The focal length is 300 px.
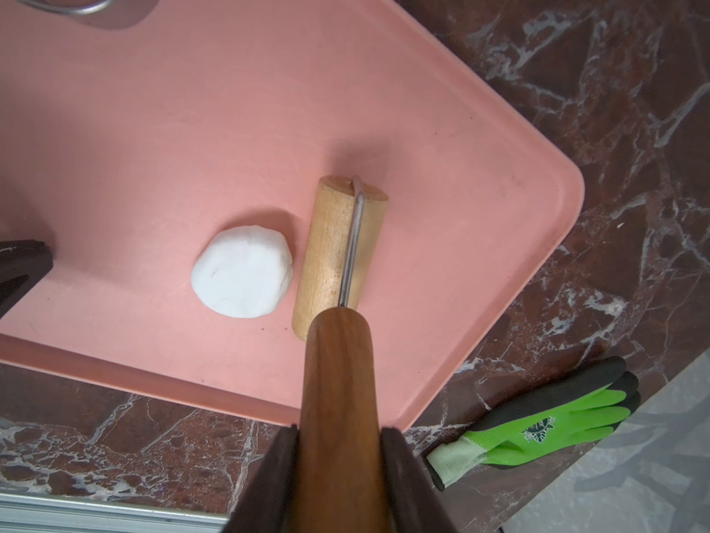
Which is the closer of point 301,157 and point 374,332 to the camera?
point 301,157

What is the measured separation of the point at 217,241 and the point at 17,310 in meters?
0.134

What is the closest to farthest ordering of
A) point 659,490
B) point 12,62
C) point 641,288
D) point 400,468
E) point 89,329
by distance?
point 400,468
point 12,62
point 89,329
point 641,288
point 659,490

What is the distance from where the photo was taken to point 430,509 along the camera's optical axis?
6.3 centimetres

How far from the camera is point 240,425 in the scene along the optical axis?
0.261 metres

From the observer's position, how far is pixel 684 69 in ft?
0.692

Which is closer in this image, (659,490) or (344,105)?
(344,105)

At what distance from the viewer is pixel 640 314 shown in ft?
1.032

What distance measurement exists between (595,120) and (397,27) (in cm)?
15.3

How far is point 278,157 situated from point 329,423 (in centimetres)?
14.0

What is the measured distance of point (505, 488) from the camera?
0.417m

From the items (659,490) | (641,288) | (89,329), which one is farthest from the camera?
(659,490)

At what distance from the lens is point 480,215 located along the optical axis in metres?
0.220

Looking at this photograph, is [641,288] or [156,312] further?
[641,288]

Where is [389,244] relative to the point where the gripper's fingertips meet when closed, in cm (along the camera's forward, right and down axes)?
(11.9, 2.9, -6.5)

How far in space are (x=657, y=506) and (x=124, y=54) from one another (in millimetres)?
681

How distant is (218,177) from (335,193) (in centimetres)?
7.5

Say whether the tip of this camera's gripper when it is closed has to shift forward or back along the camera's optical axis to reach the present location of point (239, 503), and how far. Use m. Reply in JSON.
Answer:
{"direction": "back", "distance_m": 0.032}

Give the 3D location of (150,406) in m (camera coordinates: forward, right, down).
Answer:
(0.231, -0.166, 0.106)

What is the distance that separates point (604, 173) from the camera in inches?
9.14

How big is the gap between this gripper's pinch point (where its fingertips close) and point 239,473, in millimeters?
264

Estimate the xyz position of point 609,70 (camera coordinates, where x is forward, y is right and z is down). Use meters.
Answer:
(0.199, 0.159, -0.115)

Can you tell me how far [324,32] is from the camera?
0.499ft

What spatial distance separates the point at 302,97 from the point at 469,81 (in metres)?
0.092

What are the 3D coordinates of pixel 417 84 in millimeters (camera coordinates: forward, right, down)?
(173, 35, -96)

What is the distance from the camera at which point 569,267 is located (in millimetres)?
266

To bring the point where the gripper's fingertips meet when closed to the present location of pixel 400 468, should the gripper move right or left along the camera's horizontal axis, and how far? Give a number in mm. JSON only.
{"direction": "right", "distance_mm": 17}
